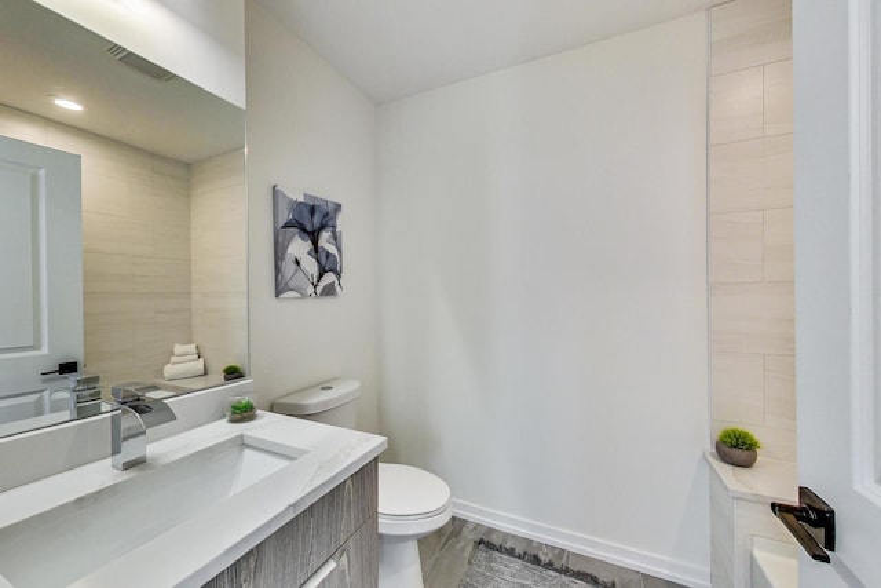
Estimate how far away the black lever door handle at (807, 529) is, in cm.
50.2
